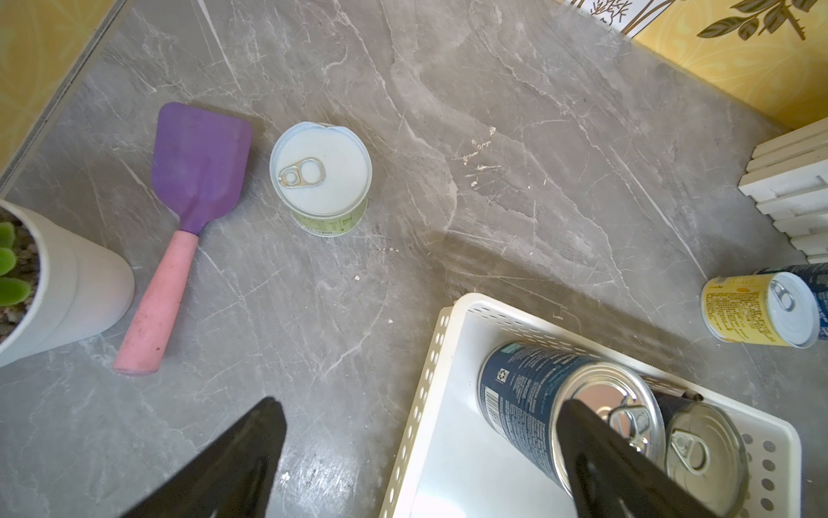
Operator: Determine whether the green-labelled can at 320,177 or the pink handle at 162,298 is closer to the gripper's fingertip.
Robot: The green-labelled can
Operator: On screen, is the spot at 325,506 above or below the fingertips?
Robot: Below
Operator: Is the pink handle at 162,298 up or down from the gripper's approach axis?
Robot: Down
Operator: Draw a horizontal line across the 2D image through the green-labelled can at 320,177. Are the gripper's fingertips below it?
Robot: Yes
